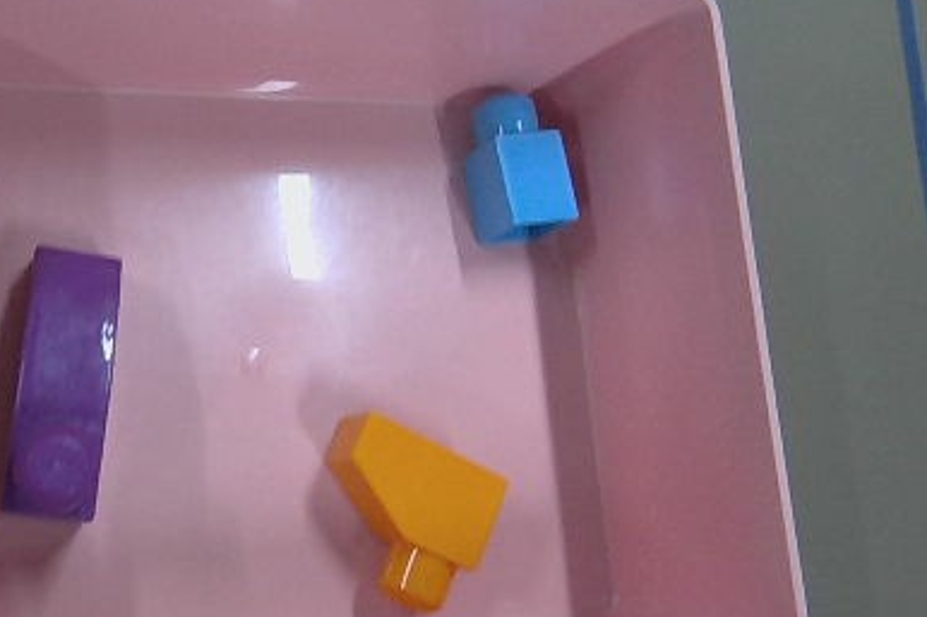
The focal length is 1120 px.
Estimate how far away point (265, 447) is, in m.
0.44
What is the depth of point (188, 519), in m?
0.42
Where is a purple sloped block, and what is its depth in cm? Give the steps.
Pixel: (75, 289)
Edges: (20, 378), (108, 389)
Size in pixels = √((108 − 20)² + (389 − 378)²) = 89 px
Real size ≈ 2.9 cm
Distance from the camera = focal length × real size ÷ size in pixels = 1120 × 2.9 ÷ 89 = 36.5 cm
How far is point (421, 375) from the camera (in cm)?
46.2
